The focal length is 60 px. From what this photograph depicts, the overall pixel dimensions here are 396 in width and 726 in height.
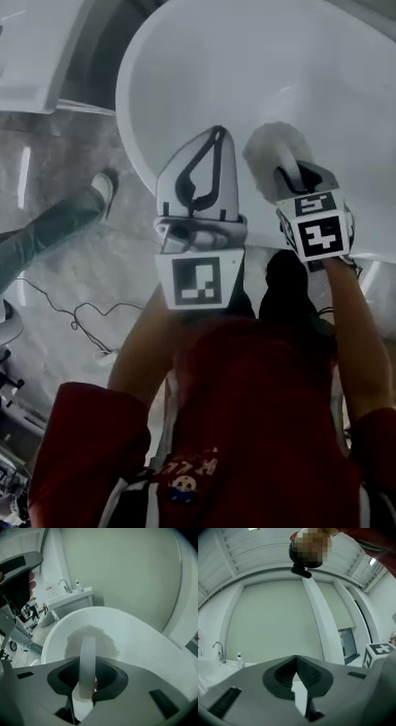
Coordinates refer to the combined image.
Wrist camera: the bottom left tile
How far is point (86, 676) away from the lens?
0.084 meters

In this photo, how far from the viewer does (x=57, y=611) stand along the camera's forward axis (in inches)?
16.77

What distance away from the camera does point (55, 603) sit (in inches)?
14.47

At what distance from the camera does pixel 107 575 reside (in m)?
0.580

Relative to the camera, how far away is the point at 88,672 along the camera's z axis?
0.088 metres

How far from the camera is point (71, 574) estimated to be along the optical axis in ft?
2.899
